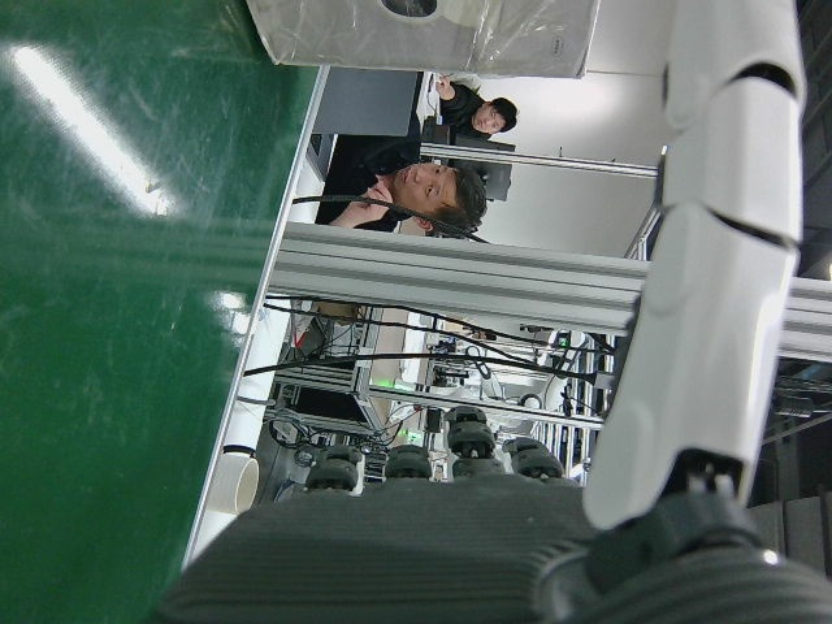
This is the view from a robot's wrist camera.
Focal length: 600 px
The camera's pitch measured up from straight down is 85°.
